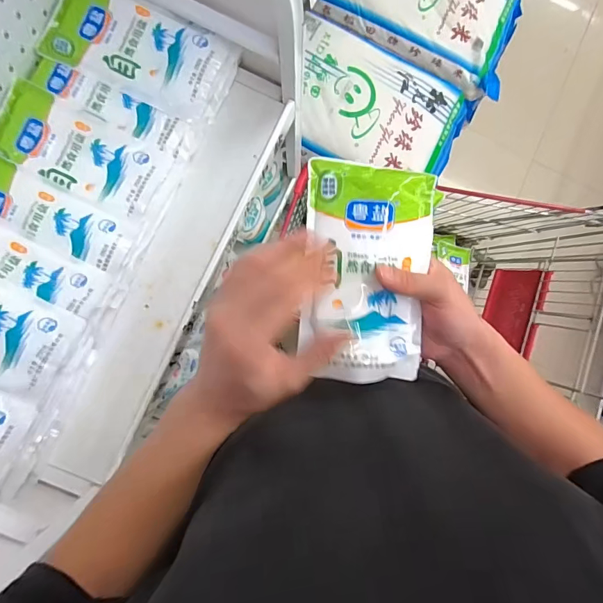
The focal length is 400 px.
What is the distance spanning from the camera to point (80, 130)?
471 millimetres

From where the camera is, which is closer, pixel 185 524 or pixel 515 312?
pixel 185 524

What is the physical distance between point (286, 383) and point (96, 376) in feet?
1.119

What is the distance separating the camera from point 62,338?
44.8cm

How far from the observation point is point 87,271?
467 millimetres

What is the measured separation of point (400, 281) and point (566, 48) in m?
1.867

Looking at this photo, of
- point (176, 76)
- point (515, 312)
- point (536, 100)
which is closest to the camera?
point (176, 76)

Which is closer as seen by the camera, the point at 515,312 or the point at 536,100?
the point at 515,312

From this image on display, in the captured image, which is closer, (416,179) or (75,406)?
(416,179)

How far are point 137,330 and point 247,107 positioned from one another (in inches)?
13.27

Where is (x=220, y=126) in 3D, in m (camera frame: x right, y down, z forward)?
(-0.107, -0.239, 0.539)

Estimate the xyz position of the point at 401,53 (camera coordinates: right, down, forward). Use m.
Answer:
(0.264, -0.647, 0.983)

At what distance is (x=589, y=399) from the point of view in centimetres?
71.1

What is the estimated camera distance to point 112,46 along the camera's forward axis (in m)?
0.467

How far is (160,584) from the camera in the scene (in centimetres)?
33.8

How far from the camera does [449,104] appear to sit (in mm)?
987

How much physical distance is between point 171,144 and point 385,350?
13.98 inches

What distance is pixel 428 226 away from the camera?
1.140 ft

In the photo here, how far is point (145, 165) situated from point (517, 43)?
1728 mm

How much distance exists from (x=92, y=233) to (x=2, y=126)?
16.0 centimetres

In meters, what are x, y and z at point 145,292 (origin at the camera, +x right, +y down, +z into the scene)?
(-0.199, -0.014, 0.536)

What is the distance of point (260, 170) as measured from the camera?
53.5 centimetres

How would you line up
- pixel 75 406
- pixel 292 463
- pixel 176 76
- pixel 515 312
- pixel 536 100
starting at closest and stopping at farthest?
pixel 292 463 → pixel 176 76 → pixel 75 406 → pixel 515 312 → pixel 536 100
